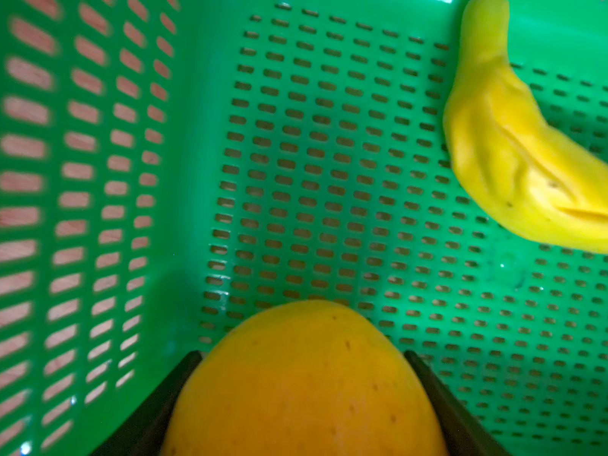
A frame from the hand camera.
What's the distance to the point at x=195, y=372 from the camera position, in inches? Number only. 2.8
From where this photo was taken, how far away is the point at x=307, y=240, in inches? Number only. 5.0
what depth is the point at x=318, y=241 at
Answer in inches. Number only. 5.0
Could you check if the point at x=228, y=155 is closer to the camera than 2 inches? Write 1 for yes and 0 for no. 0
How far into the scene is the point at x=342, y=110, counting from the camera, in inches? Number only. 4.7
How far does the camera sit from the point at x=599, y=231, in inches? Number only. 3.8
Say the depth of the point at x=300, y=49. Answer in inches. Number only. 4.5
